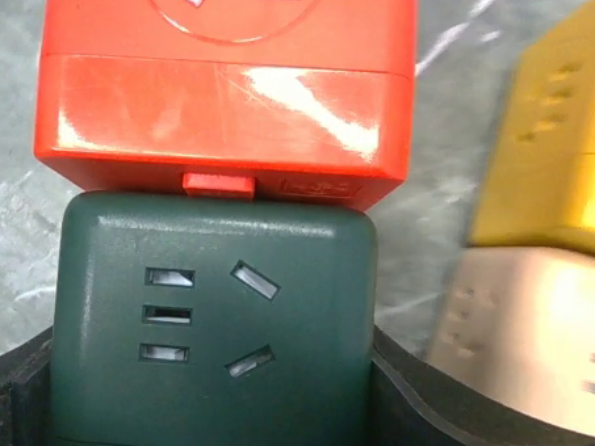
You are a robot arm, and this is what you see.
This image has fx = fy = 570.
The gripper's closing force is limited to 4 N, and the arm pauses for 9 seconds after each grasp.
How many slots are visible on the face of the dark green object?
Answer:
There are five slots visible on the dark green object.
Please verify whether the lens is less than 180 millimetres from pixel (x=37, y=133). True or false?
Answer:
true
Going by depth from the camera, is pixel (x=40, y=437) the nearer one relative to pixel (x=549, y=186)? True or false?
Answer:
true
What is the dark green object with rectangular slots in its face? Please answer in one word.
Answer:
Socket
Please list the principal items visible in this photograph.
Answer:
Cube-shaped sockets, black gripper fingers, grey surface
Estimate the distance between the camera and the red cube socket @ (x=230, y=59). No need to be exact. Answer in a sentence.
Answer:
Its depth is about 87 millimetres.
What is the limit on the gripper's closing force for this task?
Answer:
The gripper's closing force is limited to 4 N.
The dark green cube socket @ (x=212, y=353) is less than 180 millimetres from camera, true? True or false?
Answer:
true
